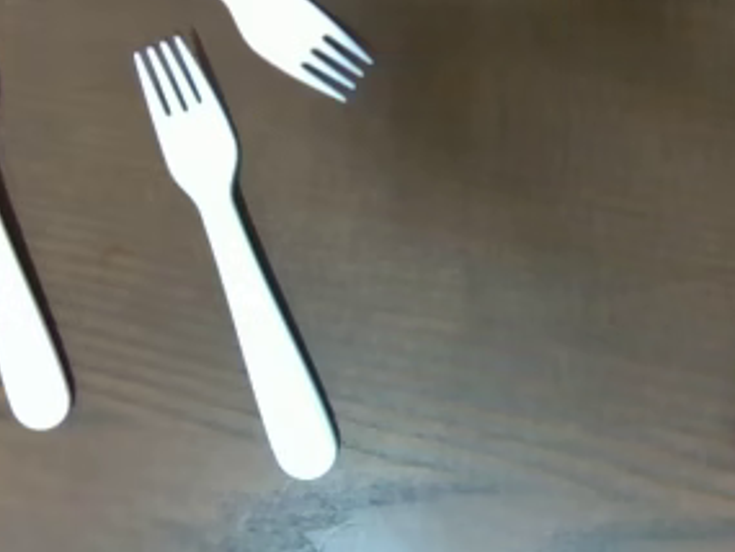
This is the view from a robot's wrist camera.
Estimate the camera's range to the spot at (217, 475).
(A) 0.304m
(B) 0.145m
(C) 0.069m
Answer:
A
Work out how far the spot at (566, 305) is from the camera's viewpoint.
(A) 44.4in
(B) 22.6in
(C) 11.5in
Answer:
C
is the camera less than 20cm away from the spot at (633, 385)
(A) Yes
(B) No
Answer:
B
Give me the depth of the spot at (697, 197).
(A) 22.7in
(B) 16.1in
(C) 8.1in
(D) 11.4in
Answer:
D
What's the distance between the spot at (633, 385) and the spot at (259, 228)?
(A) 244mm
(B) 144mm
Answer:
B
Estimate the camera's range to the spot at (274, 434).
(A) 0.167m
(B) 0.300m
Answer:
B
